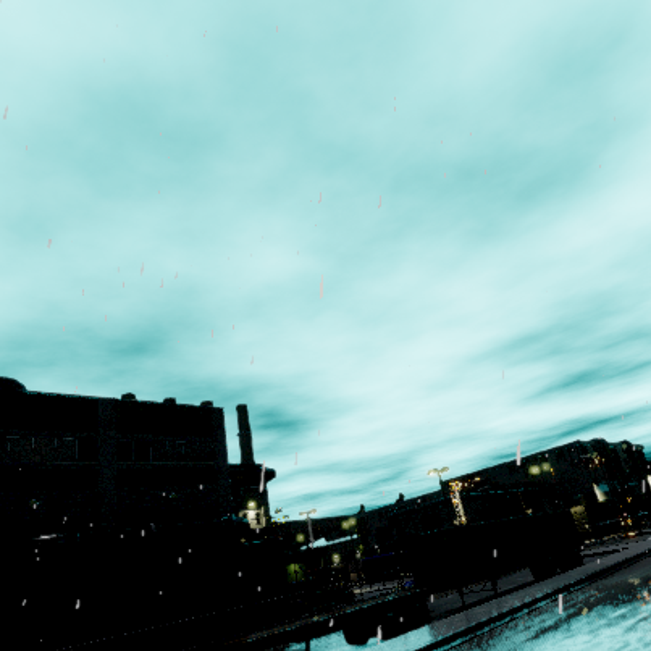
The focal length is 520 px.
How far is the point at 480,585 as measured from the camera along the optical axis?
35172 mm

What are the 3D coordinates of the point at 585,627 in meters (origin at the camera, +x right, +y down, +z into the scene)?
(7.75, 9.06, 14.98)

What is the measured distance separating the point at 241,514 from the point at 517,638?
141 ft

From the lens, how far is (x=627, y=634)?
13099mm

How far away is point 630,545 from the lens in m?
40.4

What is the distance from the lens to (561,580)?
2591 cm

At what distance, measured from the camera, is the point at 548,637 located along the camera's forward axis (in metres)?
14.8

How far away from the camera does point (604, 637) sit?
43.6 ft

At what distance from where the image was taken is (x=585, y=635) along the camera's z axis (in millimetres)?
13954

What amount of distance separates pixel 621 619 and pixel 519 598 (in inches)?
324

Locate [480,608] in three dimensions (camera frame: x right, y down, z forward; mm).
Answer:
(6782, 12403, 22077)

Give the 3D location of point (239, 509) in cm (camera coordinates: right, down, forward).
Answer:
(-883, 1971, 5463)

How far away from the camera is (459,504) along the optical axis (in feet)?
175

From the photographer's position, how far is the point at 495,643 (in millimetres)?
15502
